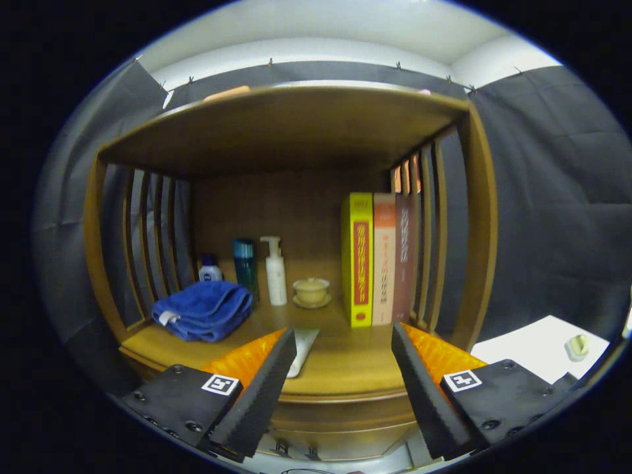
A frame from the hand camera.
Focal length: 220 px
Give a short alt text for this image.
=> Gripper facing a wooden shelf of household items
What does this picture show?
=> A two-jawed gripper reaches toward a wooden shelf unit holding a folded blue towel, bottles, a small lidded bowl and thick books.
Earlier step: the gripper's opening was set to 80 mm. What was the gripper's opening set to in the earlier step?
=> The gripper's opening was set to 80 mm.
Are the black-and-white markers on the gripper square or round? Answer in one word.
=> Square
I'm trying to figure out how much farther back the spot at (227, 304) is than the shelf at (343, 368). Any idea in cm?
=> 12.2 cm.
